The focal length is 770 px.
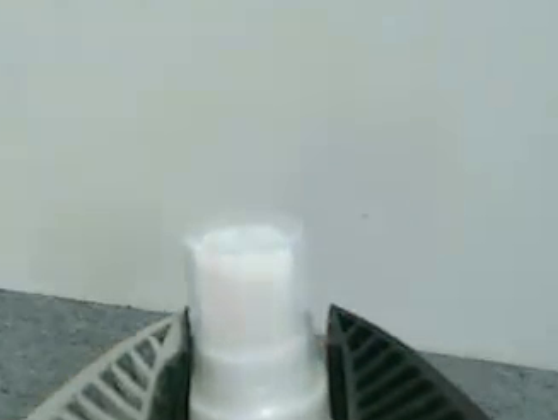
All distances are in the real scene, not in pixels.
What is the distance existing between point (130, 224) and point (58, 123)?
0.099 metres

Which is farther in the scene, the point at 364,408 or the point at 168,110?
the point at 168,110

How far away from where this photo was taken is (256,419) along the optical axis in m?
0.123

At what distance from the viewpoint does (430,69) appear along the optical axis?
56.2 centimetres

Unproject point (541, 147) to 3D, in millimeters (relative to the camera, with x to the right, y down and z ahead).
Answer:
(214, -51, 621)

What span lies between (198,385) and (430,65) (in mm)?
472

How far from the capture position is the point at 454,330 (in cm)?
74.8

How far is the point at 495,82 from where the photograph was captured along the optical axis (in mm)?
575

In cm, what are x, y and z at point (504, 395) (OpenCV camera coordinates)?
(20.1, 16.5, 68.2)

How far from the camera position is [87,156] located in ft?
1.855

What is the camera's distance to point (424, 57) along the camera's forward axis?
1.823ft

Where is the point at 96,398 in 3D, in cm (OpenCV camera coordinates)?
(-2.5, 2.5, 10.5)

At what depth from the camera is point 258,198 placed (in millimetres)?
608

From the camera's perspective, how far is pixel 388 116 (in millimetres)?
579

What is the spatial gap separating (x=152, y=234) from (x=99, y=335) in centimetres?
10.0

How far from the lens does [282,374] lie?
12.4cm

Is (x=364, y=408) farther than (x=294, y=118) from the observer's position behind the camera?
No

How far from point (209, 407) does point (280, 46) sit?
43.7cm

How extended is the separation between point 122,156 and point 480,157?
0.281 metres

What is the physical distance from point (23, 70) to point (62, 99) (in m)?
0.032
